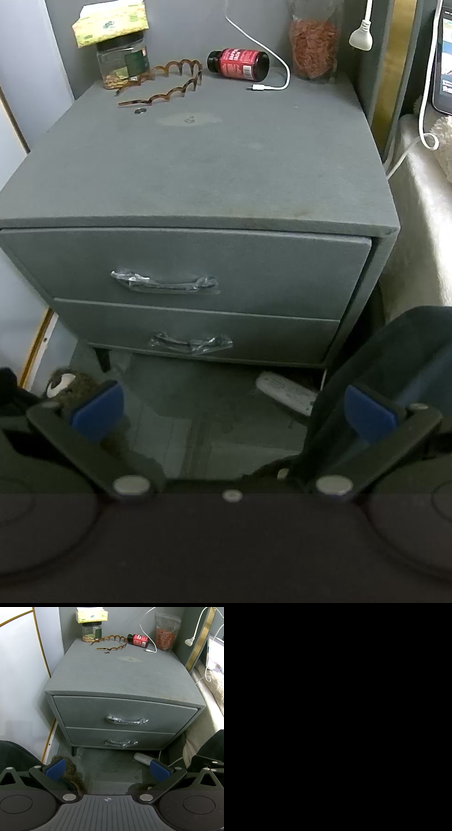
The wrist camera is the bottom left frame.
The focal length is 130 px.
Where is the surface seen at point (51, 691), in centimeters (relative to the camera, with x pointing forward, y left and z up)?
(31.9, 16.6, 7.8)

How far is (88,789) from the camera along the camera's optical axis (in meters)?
0.665

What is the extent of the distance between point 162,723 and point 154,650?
30.3cm

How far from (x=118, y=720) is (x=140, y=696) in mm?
119

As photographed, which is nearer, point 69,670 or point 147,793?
point 147,793

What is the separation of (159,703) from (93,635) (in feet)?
1.141

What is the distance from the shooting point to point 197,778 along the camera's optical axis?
0.216ft

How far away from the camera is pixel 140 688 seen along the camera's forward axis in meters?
0.341

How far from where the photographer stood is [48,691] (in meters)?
0.320

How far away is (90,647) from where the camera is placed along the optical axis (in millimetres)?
421

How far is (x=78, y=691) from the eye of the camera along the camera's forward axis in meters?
0.321

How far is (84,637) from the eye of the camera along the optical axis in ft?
1.348

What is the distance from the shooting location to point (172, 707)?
0.356 meters

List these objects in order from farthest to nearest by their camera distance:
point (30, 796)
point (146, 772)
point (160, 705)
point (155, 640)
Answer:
point (146, 772), point (155, 640), point (160, 705), point (30, 796)

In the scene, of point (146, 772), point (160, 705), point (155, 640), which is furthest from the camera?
point (146, 772)

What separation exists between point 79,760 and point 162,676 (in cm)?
64.6

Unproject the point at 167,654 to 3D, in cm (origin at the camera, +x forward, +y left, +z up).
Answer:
(45.4, -23.0, 27.3)

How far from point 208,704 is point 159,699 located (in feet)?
0.804

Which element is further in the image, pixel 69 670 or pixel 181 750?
pixel 181 750

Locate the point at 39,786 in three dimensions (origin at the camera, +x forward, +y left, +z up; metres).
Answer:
(0.065, 0.047, -0.043)

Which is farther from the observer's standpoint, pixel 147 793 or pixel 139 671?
pixel 139 671

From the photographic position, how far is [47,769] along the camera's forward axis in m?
0.088

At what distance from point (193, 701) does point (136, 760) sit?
52.3 cm
